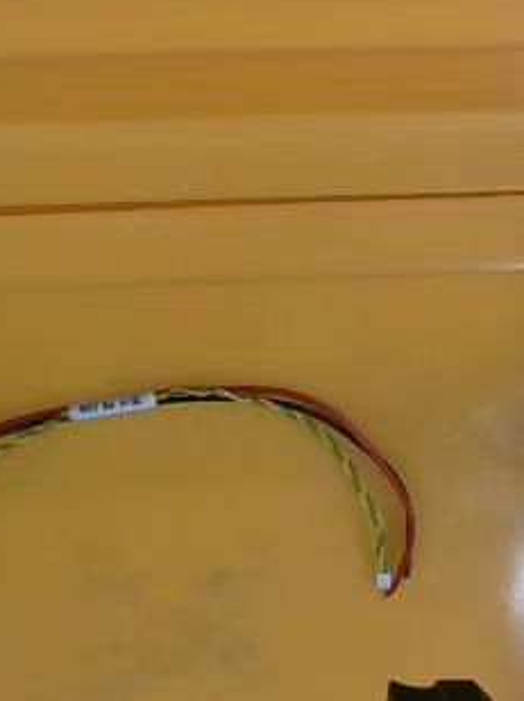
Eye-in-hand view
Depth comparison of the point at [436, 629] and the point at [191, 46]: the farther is the point at [436, 629].
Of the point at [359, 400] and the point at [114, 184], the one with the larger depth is the point at [359, 400].
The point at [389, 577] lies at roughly 0.28 meters from the camera.
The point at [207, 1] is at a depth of 0.21 meters.
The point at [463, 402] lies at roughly 0.26 meters from the camera.
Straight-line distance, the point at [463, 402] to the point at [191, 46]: 0.12 meters.
